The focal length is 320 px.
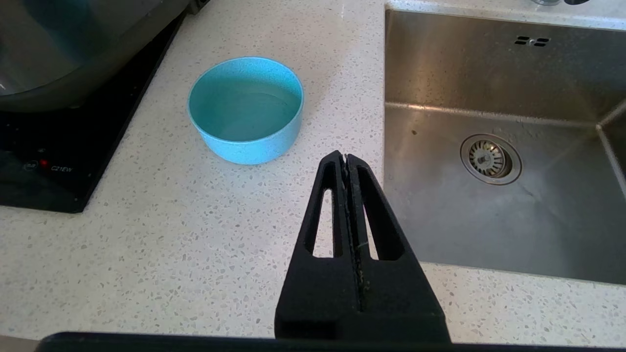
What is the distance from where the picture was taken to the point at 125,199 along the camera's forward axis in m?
0.300

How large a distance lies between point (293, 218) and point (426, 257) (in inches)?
8.53

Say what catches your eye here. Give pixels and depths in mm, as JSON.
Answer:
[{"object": "blue bowl", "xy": [245, 108], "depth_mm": 343}, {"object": "sink", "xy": [489, 73], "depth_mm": 474}, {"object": "desk", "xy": [147, 244], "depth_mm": 278}]

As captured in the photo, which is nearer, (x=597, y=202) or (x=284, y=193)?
(x=284, y=193)

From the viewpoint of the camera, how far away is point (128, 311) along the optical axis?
25.1cm

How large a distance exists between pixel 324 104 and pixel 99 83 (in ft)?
0.802

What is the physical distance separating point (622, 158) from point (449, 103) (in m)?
0.272

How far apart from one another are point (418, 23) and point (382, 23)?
0.057 m

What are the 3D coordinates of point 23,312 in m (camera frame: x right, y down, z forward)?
(-0.231, 0.110, 0.250)

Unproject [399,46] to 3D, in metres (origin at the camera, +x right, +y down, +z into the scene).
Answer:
(0.128, -0.191, 0.463)

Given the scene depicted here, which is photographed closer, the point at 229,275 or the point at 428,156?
the point at 229,275

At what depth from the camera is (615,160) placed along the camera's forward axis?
1.593 ft

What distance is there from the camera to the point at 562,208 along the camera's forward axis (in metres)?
0.447

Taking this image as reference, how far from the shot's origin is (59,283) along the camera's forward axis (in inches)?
10.29

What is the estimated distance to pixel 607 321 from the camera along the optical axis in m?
0.247

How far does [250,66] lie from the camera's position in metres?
0.332

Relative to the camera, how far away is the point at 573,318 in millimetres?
248
